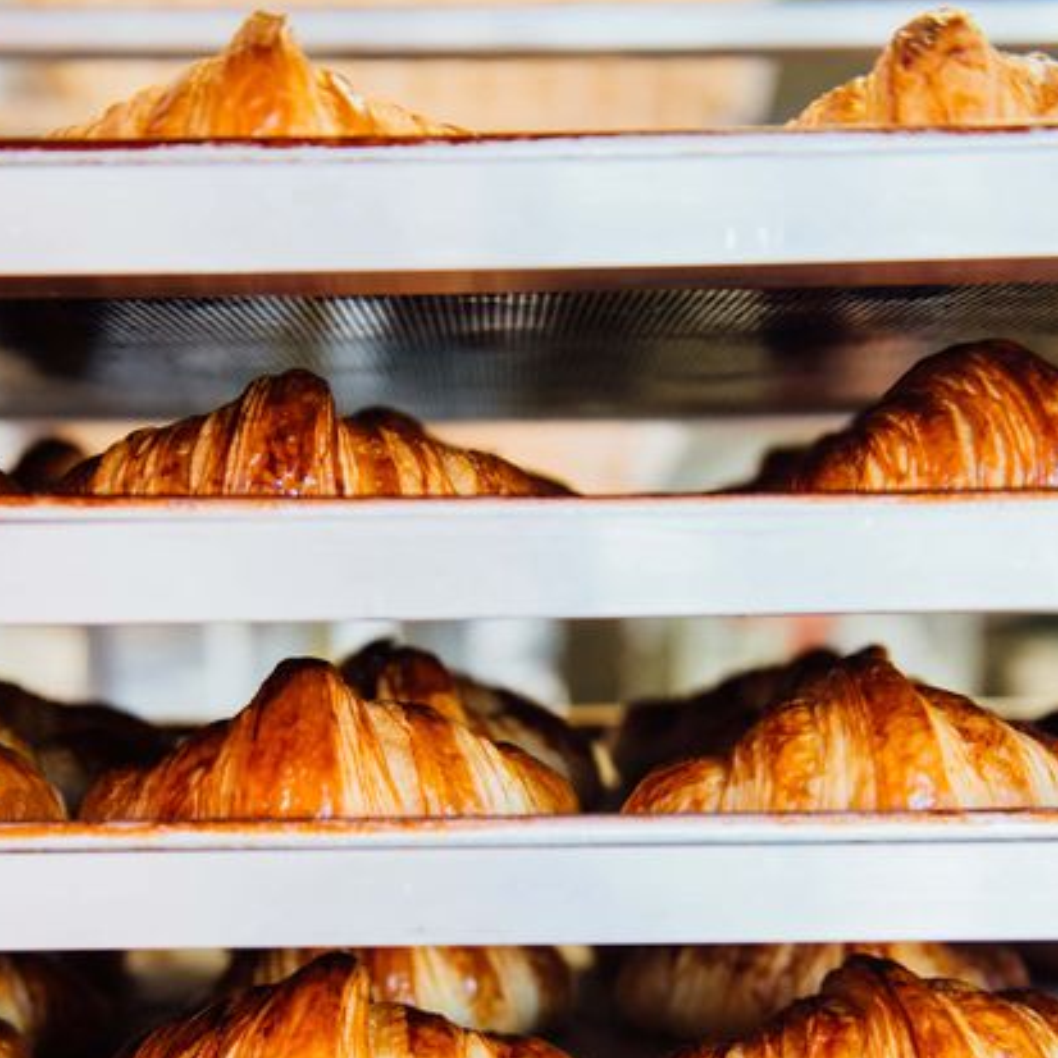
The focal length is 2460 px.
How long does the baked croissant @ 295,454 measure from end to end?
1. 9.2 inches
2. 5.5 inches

2.

